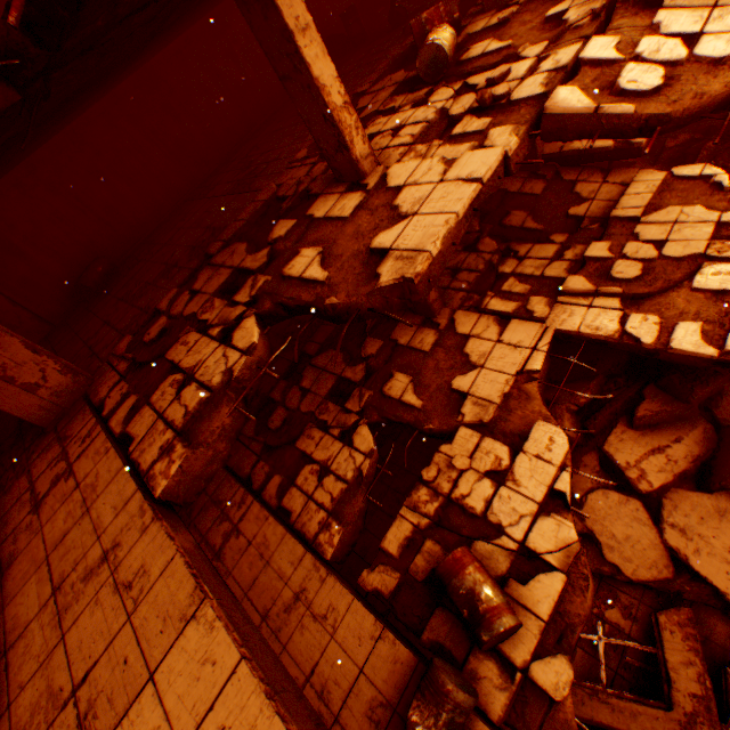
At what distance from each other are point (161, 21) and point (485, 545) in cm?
807

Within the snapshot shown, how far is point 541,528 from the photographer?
455 cm

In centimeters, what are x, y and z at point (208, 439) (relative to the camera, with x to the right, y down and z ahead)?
(-164, 78, 381)

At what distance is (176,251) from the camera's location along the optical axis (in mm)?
8031

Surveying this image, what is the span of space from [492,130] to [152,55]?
8.06 m

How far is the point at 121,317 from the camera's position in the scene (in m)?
7.20

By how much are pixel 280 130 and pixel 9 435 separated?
30.4ft

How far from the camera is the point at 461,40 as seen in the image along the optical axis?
6.53m

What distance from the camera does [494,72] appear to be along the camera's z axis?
515 cm

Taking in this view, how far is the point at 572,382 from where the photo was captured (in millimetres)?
7531

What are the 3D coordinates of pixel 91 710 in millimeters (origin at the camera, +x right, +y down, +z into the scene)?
(-1900, 2400, 2539)

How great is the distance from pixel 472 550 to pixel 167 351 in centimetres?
512

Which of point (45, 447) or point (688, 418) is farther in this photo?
point (688, 418)

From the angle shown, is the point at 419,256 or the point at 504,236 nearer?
the point at 419,256

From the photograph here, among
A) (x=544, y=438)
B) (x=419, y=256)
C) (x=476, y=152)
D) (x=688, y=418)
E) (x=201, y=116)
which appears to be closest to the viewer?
(x=419, y=256)

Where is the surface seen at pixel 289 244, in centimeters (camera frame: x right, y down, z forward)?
(-113, -180, 545)

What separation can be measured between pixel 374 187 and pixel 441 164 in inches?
38.7

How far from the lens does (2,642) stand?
3.38m

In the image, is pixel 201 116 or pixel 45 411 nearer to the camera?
pixel 45 411

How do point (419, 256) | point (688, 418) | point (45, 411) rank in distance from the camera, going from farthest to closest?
point (688, 418) > point (45, 411) > point (419, 256)

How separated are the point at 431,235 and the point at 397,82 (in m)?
5.43

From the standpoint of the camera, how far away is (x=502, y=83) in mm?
5102

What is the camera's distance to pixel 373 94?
752 cm
